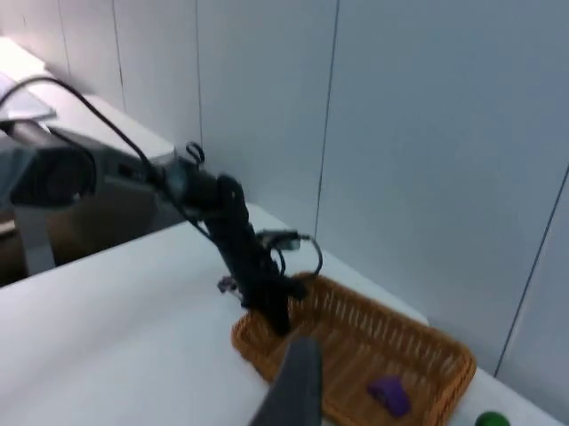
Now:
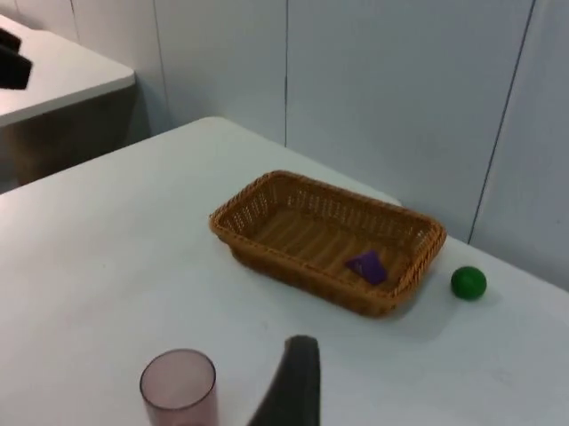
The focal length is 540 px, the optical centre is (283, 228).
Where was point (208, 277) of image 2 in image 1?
[226, 392]
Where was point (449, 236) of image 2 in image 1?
[478, 368]
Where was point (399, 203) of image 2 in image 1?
[427, 322]
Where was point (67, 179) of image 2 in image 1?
[99, 266]
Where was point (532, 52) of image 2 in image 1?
out of view
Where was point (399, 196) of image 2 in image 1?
[428, 314]
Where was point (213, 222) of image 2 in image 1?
[236, 335]
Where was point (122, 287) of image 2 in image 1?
[139, 395]
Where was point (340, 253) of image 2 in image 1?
[362, 376]
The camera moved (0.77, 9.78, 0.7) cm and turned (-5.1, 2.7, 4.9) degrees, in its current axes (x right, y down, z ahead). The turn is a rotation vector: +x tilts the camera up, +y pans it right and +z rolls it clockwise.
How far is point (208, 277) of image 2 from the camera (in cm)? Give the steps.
In image 1: (226, 392)
Lens distortion: small
Corrected for the turn = (226, 392) rotated by (5.1, -2.7, -4.9) degrees = (214, 347)
Disparity in y = 347 - 277 = 70 px
Pixels from centre = 347 - 228 = 119 px
Depth = (focal length * move down - pixels from centre * move ahead) / disparity = (540 * 9.78 - 119 * 0.7) / 70 = (5281.2 - 83.3) / 70 = 5197.9 / 70 = 74.3 cm
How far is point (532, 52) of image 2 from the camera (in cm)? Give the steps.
In image 1: out of view, so can't triangulate
Estimated depth: about 67.7 cm
